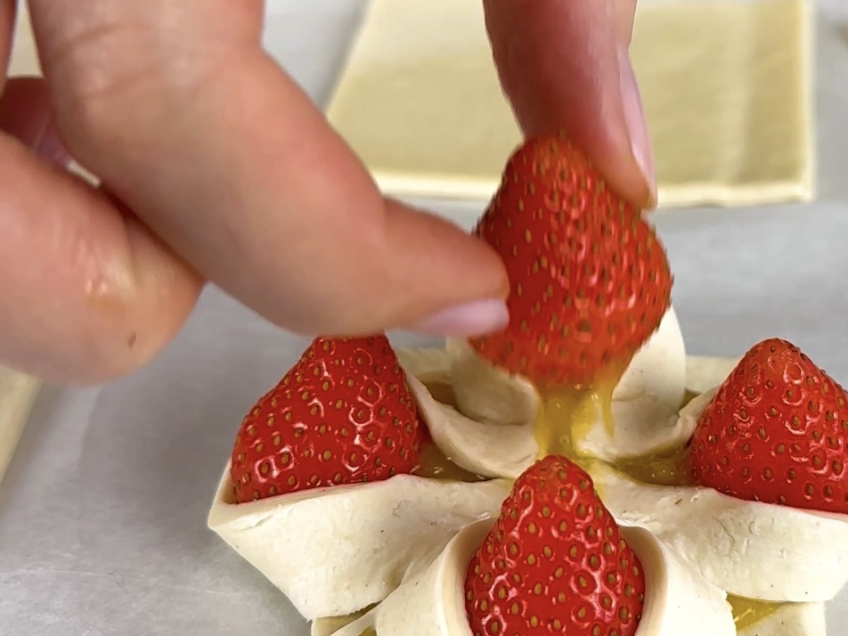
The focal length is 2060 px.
Operator: depth of the red strawberry seen at x=553, y=589
Round it.
Robot: roughly 0.28 m
Operator: What's farther from the viewpoint: the strawberry held by fingers seen at x=570, y=270 or the uncooked dough seen at x=678, y=70?
Robot: the uncooked dough
Operator: The strawberry held by fingers seen at x=570, y=270 is how far from the red strawberry seen at x=553, y=589? Round it.
Robot: roughly 0.04 m
Operator: For this image, determine the depth of the puff pastry flower shape. Round it.
Robot: roughly 0.28 m
Operator: Before I go further, how long is the strawberry held by fingers seen at x=570, y=270? Round it.
Robot: roughly 0.03 m
